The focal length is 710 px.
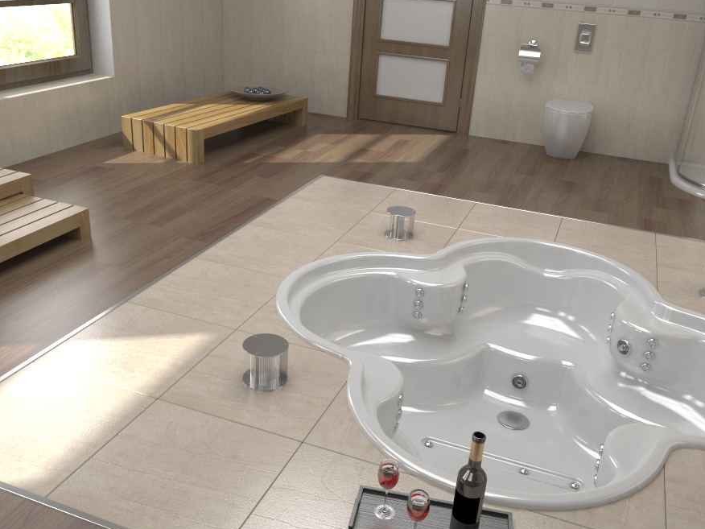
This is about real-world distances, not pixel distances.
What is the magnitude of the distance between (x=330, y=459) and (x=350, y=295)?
1.38m

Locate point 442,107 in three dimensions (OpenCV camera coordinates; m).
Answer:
(0.73, -1.28, 5.85)

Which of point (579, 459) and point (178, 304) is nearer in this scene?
point (178, 304)

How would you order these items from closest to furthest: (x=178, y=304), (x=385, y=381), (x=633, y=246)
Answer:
(x=385, y=381) → (x=178, y=304) → (x=633, y=246)

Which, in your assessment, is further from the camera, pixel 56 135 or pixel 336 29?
pixel 336 29

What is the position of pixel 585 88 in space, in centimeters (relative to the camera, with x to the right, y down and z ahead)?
(176, -132, 540)

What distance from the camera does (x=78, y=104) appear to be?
477cm

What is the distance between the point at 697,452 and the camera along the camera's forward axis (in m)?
2.16

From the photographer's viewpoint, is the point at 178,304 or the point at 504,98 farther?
the point at 504,98

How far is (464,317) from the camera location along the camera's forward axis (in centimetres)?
363

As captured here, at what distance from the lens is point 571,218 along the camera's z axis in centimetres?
408

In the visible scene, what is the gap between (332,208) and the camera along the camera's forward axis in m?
3.99

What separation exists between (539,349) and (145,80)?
3.62m

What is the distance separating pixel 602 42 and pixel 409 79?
4.95ft

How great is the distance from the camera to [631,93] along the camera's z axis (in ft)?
17.4

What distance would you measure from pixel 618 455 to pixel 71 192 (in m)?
3.12

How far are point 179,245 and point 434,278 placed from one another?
1.21 meters

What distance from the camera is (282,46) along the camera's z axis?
614 centimetres

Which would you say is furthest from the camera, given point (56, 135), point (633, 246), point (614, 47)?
point (614, 47)

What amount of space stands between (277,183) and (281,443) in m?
2.49

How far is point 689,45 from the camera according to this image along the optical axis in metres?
5.06

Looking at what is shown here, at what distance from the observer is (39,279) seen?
2941 mm

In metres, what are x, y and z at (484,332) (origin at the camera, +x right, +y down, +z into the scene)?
(0.67, 0.34, 3.59)
